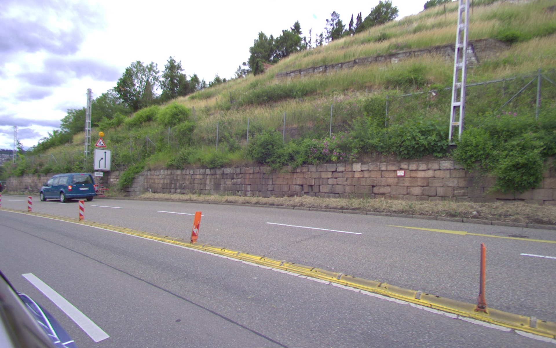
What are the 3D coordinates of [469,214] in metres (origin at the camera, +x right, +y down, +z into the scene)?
(5.67, 1.18, 8.37)

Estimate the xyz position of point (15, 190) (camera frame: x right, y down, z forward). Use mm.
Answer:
(-27755, 1782, 31087)

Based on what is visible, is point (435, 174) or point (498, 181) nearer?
point (498, 181)

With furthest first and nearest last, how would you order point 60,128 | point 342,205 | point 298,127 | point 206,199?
1. point 60,128
2. point 206,199
3. point 298,127
4. point 342,205

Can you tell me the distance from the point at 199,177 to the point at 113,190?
9.30m

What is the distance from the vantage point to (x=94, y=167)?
22039 mm

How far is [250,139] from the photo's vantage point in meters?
15.5

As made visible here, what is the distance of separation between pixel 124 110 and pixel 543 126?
49.7 metres

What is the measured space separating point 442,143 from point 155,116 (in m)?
26.4

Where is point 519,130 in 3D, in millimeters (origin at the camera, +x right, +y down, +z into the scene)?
(7137, -1191, 8392)

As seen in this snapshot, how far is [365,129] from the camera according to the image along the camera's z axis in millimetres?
11542

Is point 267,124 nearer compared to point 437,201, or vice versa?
point 437,201

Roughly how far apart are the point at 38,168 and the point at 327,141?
2932 centimetres

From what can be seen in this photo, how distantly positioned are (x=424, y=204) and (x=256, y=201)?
707cm

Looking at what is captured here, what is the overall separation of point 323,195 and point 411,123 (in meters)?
4.33

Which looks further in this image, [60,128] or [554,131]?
[60,128]

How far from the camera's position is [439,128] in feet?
31.7

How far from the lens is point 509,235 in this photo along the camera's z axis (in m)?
6.80

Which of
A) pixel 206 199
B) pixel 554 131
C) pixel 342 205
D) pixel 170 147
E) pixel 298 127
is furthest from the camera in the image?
pixel 170 147

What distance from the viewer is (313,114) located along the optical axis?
13731 millimetres

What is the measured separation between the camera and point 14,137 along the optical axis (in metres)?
41.7

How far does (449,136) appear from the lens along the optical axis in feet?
32.7

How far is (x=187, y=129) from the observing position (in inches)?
748
